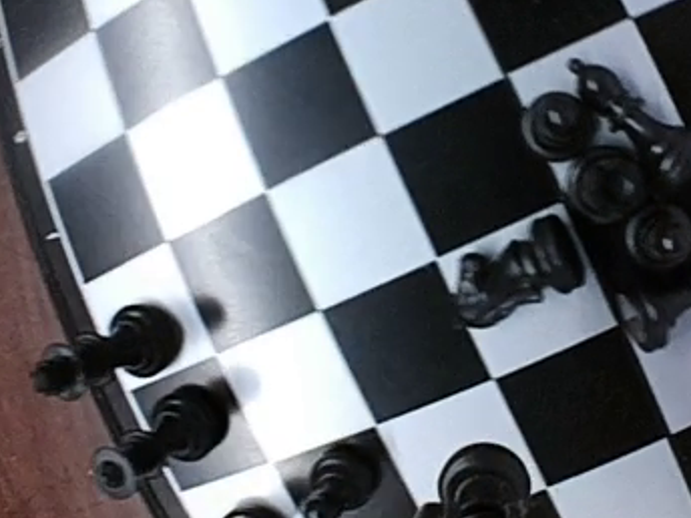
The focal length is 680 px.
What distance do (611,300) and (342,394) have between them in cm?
6.9

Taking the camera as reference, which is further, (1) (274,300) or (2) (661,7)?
(1) (274,300)

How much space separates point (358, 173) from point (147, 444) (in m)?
0.08

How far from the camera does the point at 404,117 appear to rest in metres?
0.15

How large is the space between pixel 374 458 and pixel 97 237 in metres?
0.09

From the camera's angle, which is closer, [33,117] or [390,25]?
[390,25]

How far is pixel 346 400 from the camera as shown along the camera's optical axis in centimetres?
16.7

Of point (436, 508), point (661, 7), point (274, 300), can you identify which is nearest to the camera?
point (436, 508)

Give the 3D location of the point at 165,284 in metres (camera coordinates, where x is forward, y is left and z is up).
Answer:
(0.177, 0.048, -0.007)

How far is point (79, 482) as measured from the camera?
21.6cm

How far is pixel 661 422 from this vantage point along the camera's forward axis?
0.15 meters

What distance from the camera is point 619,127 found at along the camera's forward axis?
0.443 feet

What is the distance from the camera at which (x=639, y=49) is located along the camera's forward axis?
0.455 ft

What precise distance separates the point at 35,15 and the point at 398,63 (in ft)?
0.37

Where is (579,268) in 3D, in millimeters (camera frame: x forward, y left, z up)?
(139, -50, -2)

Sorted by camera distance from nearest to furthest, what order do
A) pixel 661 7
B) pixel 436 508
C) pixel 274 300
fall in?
1. pixel 436 508
2. pixel 661 7
3. pixel 274 300

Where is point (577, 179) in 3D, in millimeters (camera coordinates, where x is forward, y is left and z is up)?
(140, -50, 17)

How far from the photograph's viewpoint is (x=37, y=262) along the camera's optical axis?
20.9 centimetres

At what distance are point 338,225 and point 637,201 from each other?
69mm

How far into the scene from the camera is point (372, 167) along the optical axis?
0.520ft

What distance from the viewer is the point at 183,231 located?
17.4 cm

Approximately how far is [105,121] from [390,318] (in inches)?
3.67
